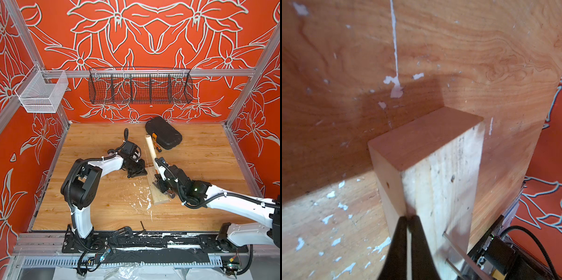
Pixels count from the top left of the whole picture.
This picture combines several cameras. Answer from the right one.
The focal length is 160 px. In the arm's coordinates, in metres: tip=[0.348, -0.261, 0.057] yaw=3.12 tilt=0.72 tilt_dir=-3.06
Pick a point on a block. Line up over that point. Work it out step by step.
Block: at (439, 169)
Spot straight below the gripper: (388, 202)
Gap right in the picture ≈ 0.022 m
Gap up in the picture ≈ 0.027 m
Picture right, in the arm's axes = (cos(yaw), sin(yaw)) = (cos(3.12), sin(3.12)) = (-1.000, 0.022)
Picture up, in the arm's axes = (-sin(yaw), cos(yaw)) = (-0.022, -1.000)
Move = gap right × picture right + gap up × picture up = 0.022 × (-1.000, 0.022) + 0.027 × (-0.022, -1.000) = (-0.023, -0.027) m
Goal = tip + move = (0.348, -0.261) + (-0.023, -0.027) = (0.325, -0.288) m
Length of the move = √((-0.023)² + (-0.027)²) = 0.035 m
Lined up before the move (within 0.02 m)? 0.035 ≥ 0.02, so no
